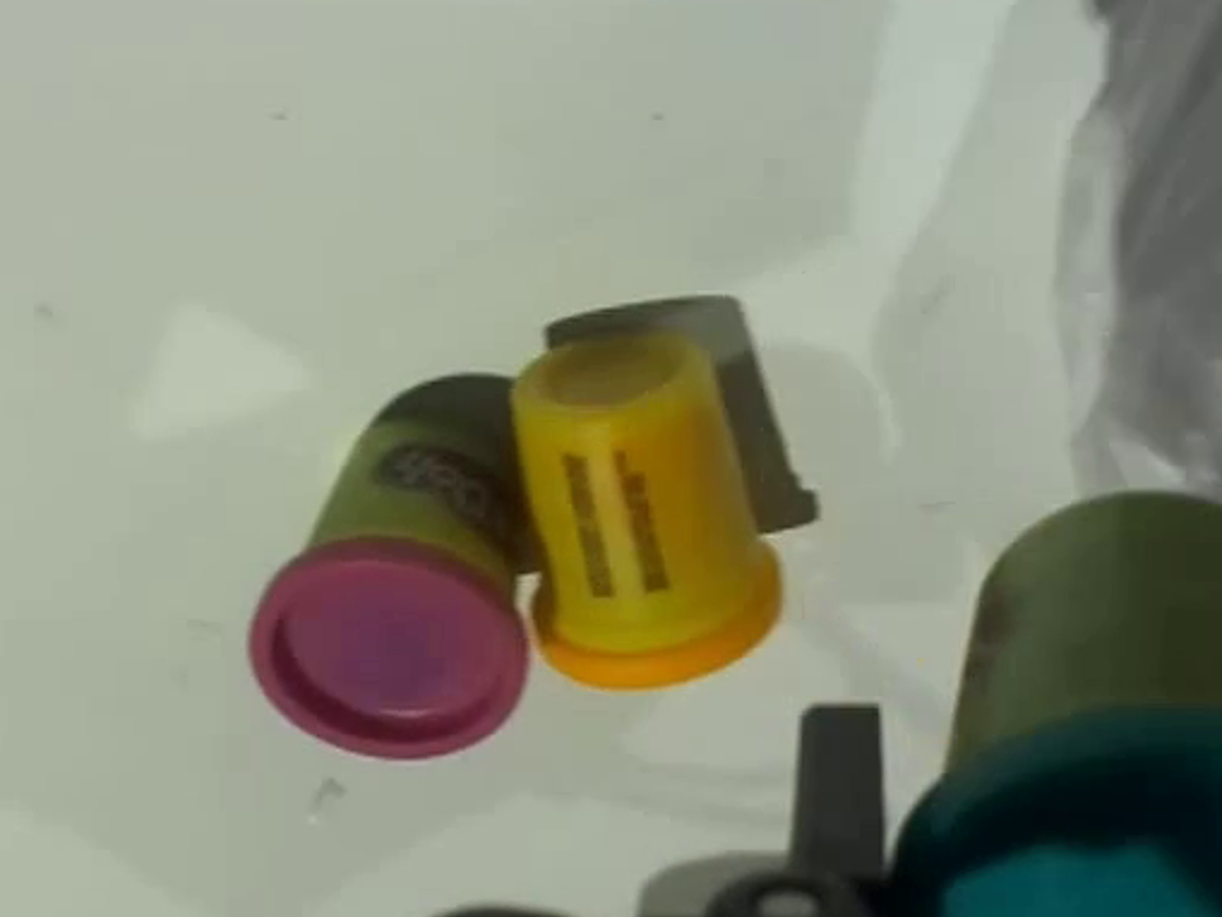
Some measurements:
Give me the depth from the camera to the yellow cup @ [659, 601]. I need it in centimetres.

~32.9 centimetres

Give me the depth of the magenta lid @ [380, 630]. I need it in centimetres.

~32.5 centimetres

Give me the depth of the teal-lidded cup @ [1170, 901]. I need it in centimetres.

~14.2 centimetres

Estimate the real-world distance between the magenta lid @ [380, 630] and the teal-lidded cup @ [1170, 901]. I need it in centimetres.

~21.3 centimetres

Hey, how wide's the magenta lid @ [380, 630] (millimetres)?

~49 millimetres

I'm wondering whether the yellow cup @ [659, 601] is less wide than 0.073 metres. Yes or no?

Yes

